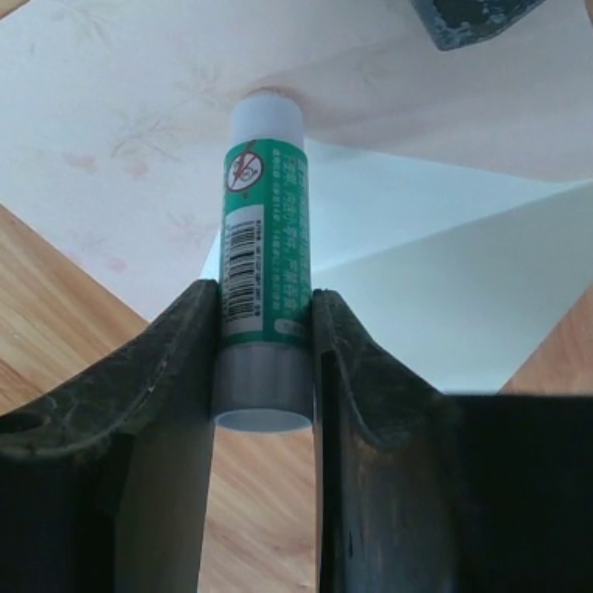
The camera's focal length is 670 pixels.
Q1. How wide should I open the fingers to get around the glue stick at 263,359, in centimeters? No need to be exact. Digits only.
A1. 2

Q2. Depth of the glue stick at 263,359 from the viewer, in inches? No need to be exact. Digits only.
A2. 5

